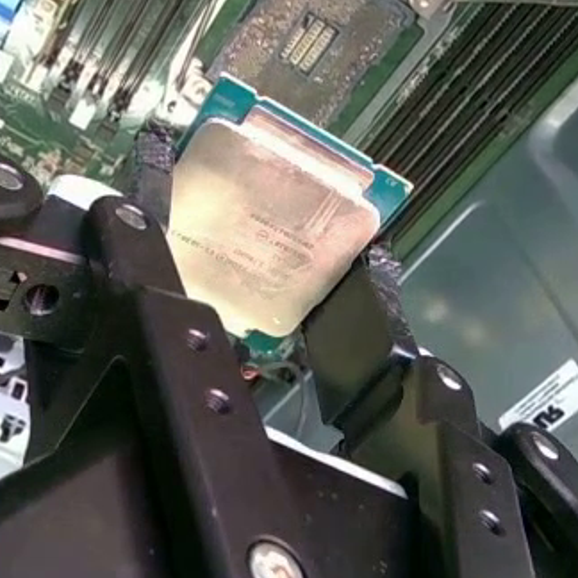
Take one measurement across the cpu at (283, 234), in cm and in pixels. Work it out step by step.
Actual size: about 4.2 cm
Edge pixels: (173, 165), (344, 272)
Size in pixels = sqrt((344 - 173)^2 + (272 - 165)^2) = 202 px
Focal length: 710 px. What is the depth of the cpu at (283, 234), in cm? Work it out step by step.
Depth = focal length * actual size / size in pixels = 710 * 4.2 / 202 = 14.8 cm
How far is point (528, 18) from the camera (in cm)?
24.5
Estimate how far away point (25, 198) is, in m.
0.103
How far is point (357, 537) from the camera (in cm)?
8.2
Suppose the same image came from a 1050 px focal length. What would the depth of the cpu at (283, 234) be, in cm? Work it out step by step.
Depth = focal length * actual size / size in pixels = 1050 * 4.2 / 202 = 21.8 cm
